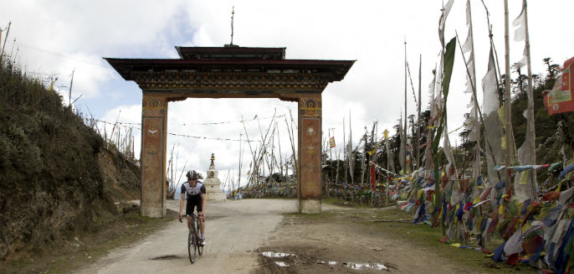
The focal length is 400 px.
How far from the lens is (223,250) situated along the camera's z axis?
26.5ft

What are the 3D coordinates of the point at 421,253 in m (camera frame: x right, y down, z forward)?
(2.52, 2.18, 7.54)

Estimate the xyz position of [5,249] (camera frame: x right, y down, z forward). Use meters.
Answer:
(-4.61, 1.84, 6.58)

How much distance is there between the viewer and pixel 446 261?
680 cm

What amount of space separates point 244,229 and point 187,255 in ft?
13.2

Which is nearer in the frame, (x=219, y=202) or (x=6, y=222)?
(x=6, y=222)

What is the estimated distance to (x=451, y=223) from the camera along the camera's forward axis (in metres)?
8.35

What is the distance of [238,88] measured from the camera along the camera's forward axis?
15.7 m

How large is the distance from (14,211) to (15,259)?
2.67 ft

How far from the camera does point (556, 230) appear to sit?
16.5 ft

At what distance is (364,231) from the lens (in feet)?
35.0

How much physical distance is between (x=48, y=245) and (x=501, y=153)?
8601mm

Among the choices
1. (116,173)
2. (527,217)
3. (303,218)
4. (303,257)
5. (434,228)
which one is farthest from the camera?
(116,173)

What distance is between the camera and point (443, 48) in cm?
813

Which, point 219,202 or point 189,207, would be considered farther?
point 219,202

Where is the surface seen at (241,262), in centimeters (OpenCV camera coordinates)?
(-76, 209, 670)

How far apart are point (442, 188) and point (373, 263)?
2.92 m

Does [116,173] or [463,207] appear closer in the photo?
[463,207]

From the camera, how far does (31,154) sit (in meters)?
7.87

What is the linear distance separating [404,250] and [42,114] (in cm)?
852

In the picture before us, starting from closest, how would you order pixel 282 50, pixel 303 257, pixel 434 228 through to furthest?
1. pixel 303 257
2. pixel 434 228
3. pixel 282 50

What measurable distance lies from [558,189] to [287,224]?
8257 mm

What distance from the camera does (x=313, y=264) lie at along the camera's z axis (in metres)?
6.57
